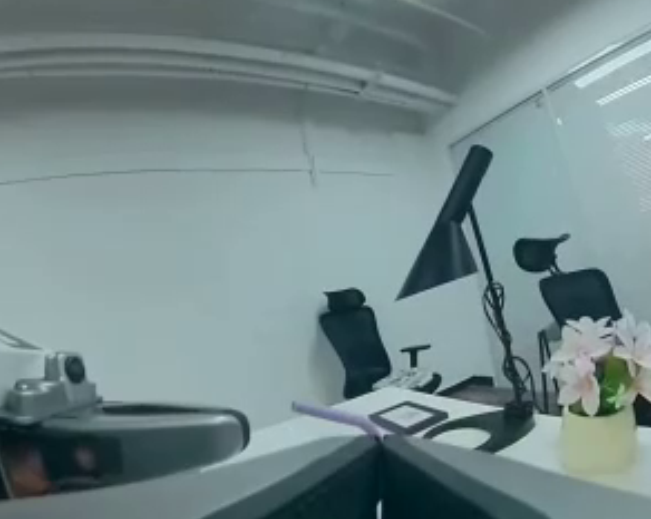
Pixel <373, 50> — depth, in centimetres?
The depth is 304.0 centimetres.

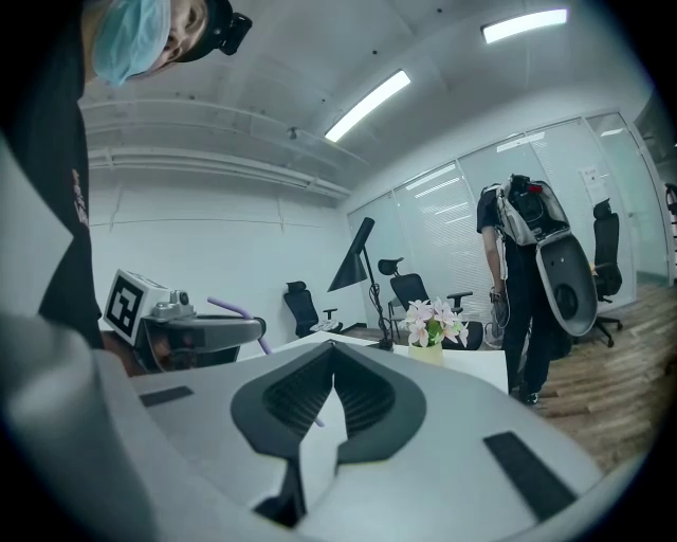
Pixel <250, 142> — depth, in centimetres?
The depth is 207.8 centimetres.

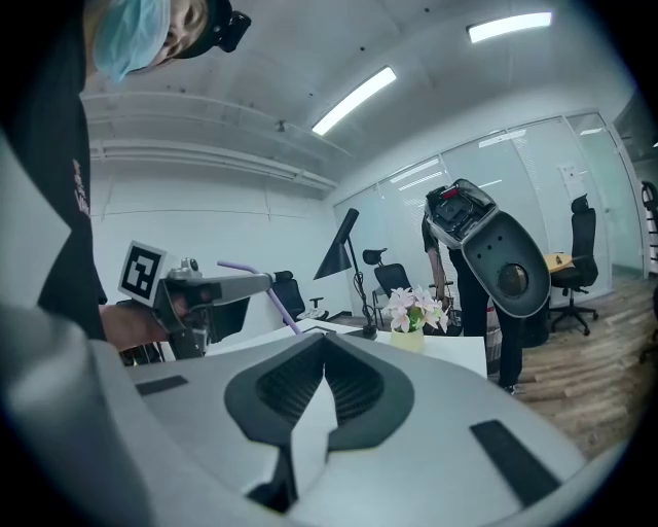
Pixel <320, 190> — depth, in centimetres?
The depth is 346.2 centimetres.

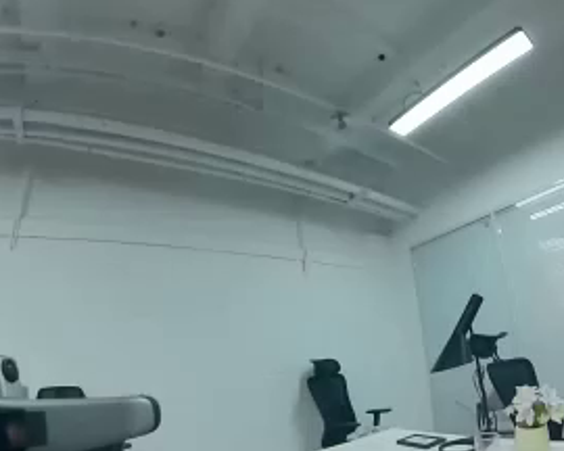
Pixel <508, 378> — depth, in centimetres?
The depth is 136.1 centimetres.

